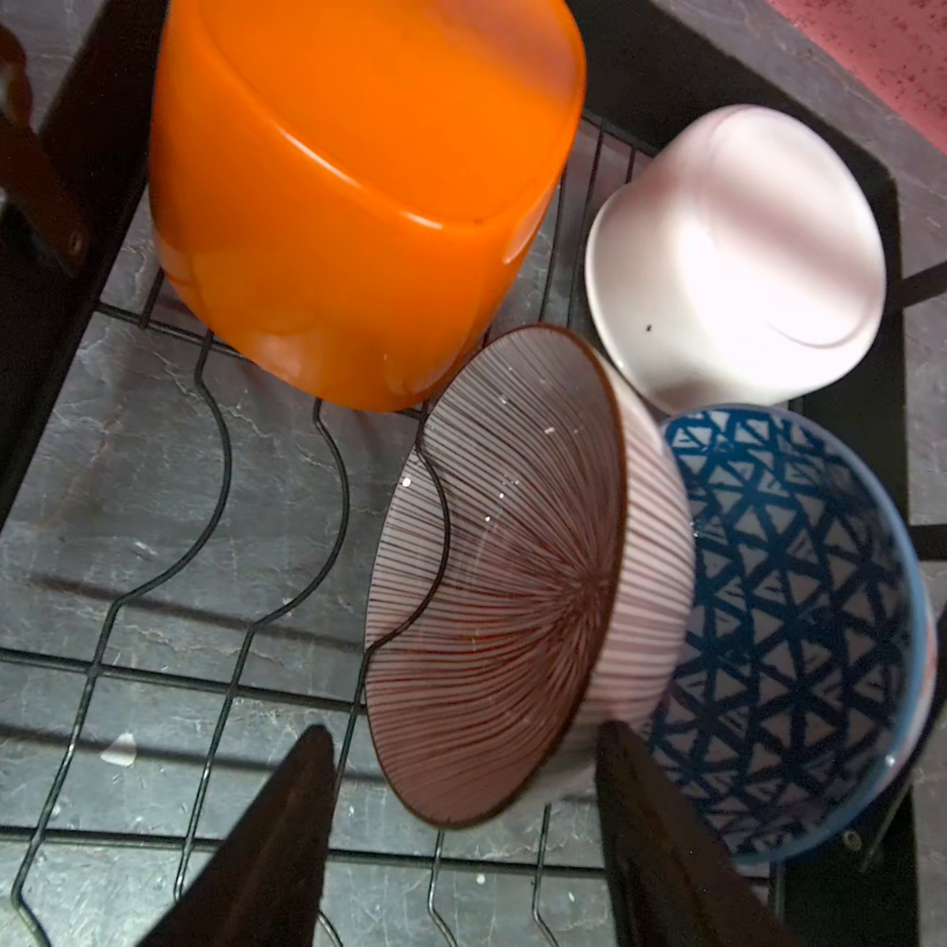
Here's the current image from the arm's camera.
- pre-approach TCP alignment for the orange bowl located at [357, 190]: left 20 mm / up 86 mm
- viewer distance to the striped bowl located at [511, 574]: 173 mm
- the striped bowl located at [511, 574] horizontal side vs hand: right
- end effector tip to the blue-triangle bowl located at [799, 623] distance: 127 mm
- fingers to the orange bowl located at [357, 190] forward along the approach axis: 53 mm
